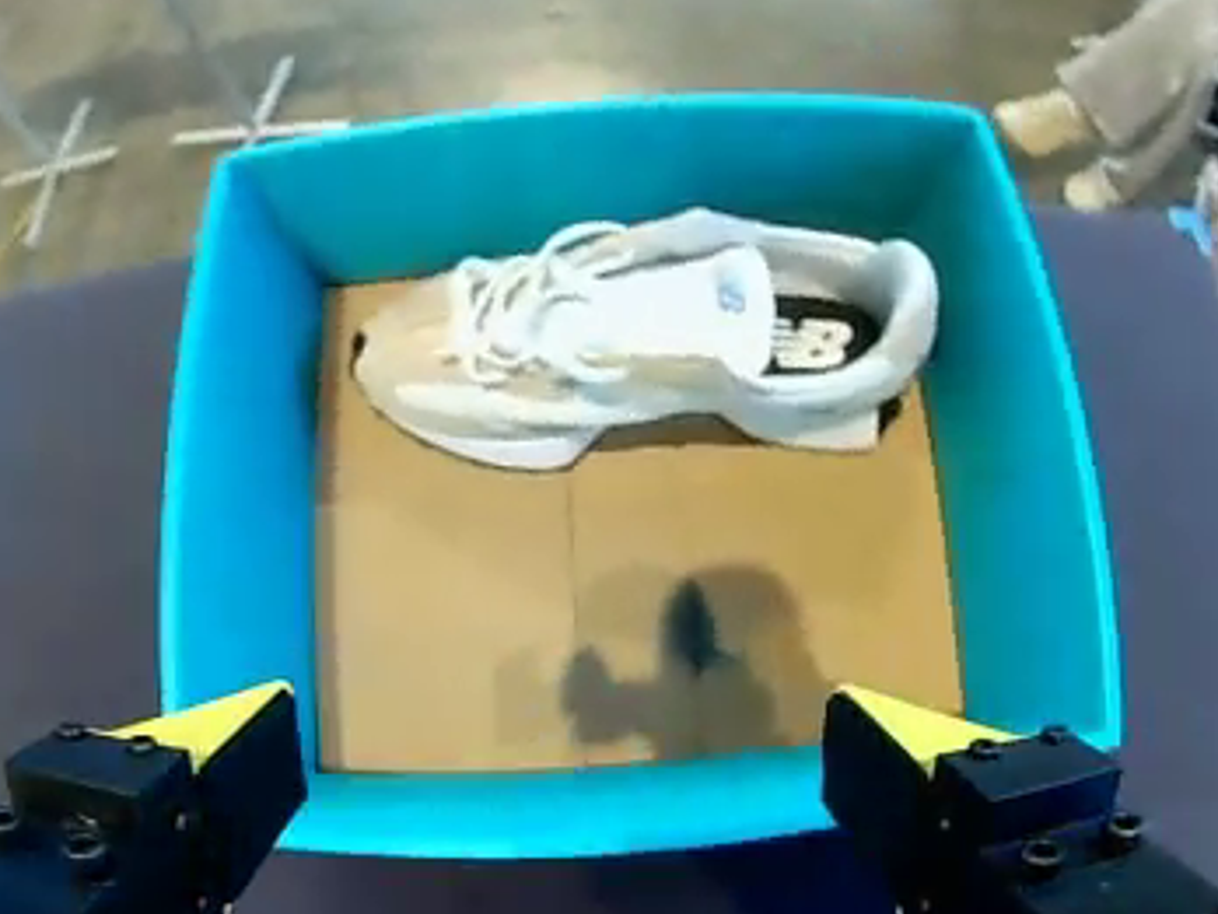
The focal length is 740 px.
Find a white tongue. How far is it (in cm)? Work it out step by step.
Location: (701, 306)
Opposite edges: (547, 311), (771, 311)
Size in pixels = 771 − 547 = 224 px
True size ≈ 10.2 cm
Distance = focal length × true size ÷ size in pixels = 740 × 10.2 ÷ 224 = 33.7 cm
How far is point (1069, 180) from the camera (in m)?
1.32
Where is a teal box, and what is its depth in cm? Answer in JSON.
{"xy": [383, 201], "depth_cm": 35.6}
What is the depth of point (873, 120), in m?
0.31
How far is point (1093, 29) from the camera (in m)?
1.51
